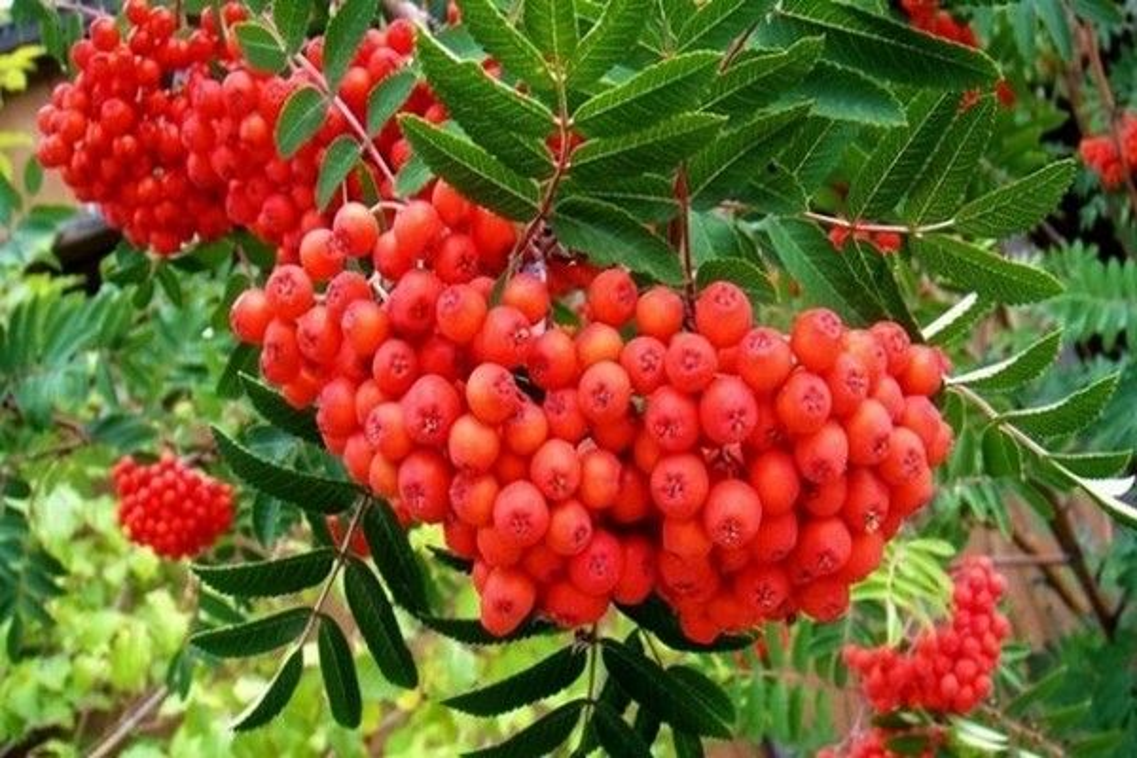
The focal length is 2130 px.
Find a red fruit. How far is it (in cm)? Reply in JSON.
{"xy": [506, 599], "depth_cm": 32.3}
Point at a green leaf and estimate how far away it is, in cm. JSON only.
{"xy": [285, 480], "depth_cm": 38.8}
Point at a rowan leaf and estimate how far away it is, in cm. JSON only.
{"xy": [984, 271], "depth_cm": 35.1}
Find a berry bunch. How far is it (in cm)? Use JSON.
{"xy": [601, 421], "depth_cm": 31.6}
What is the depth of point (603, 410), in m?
0.313
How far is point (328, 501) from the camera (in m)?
0.390
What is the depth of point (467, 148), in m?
0.317
